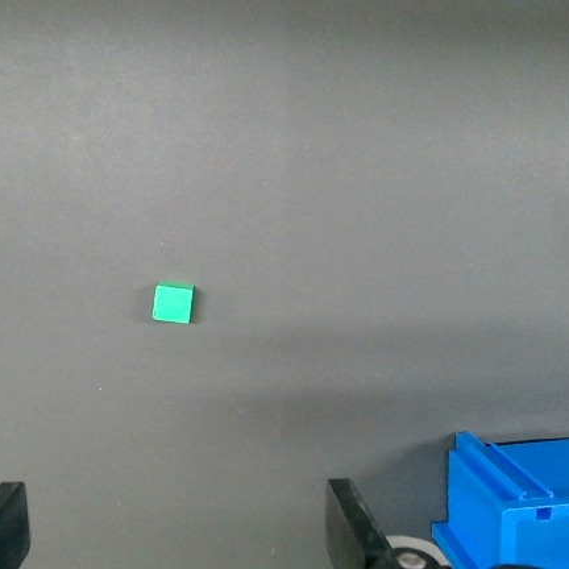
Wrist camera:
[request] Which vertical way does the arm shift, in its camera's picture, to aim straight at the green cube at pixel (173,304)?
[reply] up
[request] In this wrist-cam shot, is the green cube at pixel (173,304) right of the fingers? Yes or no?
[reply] no
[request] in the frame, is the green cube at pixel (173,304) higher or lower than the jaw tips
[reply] higher
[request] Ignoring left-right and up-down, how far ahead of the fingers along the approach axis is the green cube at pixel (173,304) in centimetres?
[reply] 36.2 centimetres
